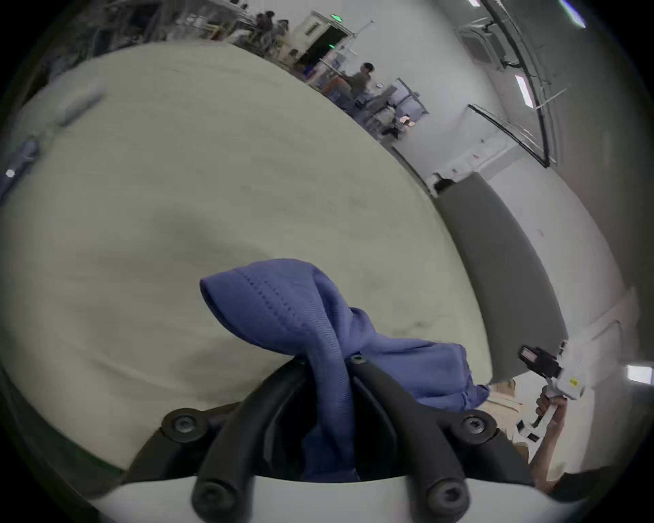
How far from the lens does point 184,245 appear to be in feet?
0.46

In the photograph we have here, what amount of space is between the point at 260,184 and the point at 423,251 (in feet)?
1.72

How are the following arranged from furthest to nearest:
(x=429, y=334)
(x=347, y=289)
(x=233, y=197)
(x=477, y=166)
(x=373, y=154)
(x=477, y=166)
(x=373, y=154)
(x=429, y=334)
(x=347, y=289)
(x=233, y=197)

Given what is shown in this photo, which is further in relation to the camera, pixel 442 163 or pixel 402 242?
pixel 442 163

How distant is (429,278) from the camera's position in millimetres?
500

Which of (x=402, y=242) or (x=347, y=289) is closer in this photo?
(x=347, y=289)

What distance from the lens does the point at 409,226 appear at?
598 mm

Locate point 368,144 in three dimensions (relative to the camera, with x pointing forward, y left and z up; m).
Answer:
(0.838, -0.205, 0.583)

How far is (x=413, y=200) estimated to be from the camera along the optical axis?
0.87 meters

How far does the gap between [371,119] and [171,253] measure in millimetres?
6892

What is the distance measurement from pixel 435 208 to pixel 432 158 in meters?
7.14

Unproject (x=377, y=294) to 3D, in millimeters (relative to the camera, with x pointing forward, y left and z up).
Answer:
(296, -78, -51)

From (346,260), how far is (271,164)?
0.616 ft

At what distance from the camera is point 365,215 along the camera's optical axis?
0.40 metres

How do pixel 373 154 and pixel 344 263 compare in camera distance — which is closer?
pixel 344 263

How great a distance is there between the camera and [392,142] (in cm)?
579.9

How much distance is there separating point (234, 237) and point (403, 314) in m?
0.30

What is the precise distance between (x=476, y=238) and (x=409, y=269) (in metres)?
1.04

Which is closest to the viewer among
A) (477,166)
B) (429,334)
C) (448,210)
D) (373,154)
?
(429,334)

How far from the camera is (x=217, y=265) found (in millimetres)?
157

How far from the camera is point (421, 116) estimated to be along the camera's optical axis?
16.781 feet

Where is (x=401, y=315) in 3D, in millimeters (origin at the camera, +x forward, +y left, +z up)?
(315, -129, -93)

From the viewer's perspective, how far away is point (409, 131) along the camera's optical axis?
18.566 feet
